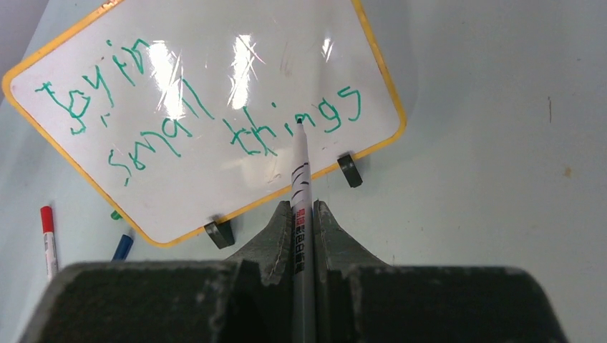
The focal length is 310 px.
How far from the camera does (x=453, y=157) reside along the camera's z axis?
28.3 cm

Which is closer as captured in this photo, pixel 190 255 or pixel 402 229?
pixel 402 229

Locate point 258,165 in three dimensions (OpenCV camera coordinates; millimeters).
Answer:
(-46, -7, 295)

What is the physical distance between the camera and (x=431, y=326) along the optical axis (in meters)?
0.030

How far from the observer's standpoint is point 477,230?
260 mm

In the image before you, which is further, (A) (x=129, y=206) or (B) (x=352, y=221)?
(A) (x=129, y=206)

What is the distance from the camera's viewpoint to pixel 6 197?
48.9 cm

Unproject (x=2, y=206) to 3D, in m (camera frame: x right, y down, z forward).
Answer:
(-0.483, 0.054, 0.486)

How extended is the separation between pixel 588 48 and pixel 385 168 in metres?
0.205

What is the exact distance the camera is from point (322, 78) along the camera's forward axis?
9.85 inches

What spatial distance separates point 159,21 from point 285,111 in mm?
120

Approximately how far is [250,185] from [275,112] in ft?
0.266

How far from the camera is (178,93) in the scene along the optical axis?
26.6 centimetres

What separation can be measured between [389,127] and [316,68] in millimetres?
80

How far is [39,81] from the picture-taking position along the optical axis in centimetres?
26.4

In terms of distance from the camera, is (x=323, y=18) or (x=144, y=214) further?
(x=144, y=214)

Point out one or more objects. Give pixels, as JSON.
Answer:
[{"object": "grey marker", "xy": [300, 175]}]

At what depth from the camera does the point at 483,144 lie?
0.910ft
